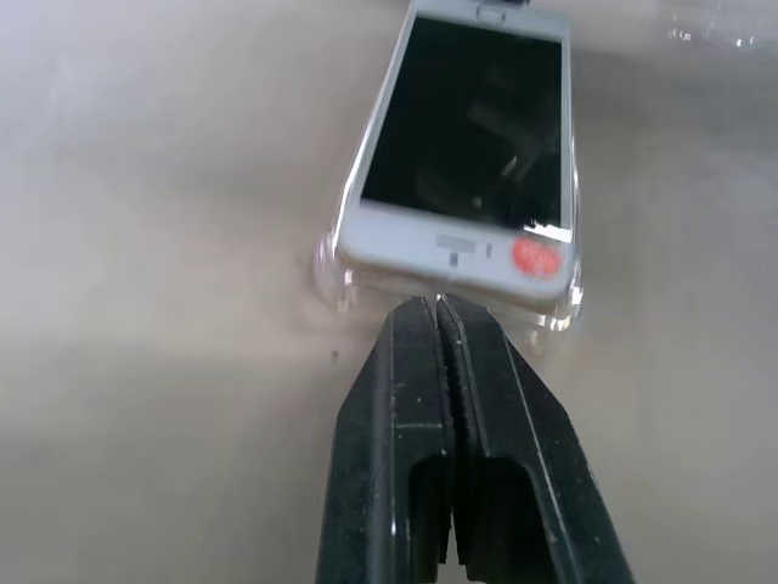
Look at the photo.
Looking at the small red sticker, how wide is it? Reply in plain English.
1.1 centimetres wide.
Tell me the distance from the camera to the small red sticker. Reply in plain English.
Around 10.8 centimetres.
